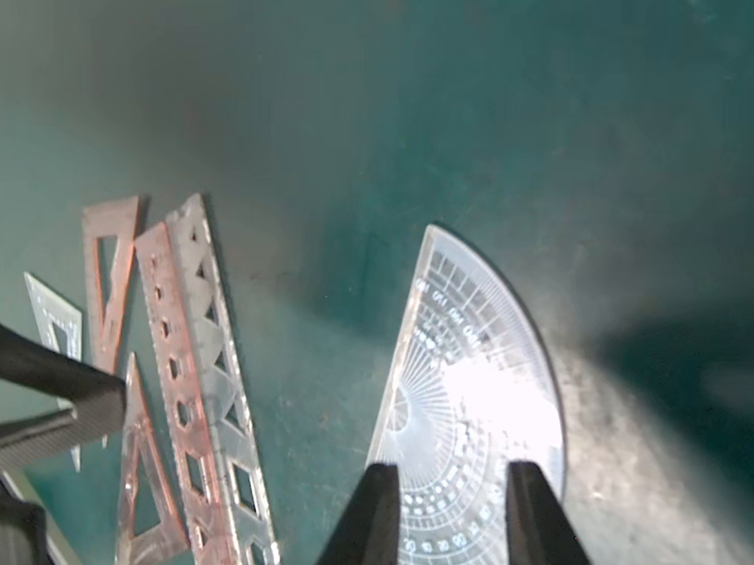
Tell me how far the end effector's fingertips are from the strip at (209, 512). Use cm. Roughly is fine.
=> 17 centimeters.
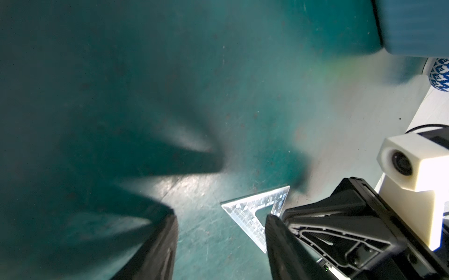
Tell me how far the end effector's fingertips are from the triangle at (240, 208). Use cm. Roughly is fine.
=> 4 centimeters.
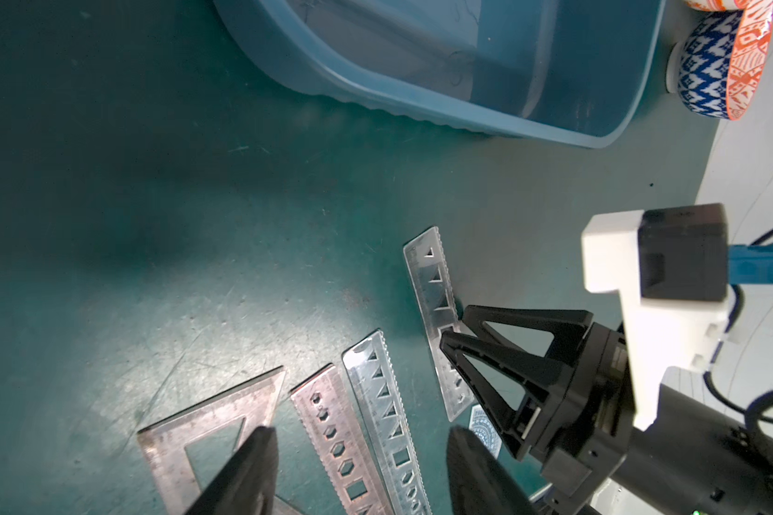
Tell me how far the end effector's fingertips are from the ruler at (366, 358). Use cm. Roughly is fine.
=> 11 centimeters.
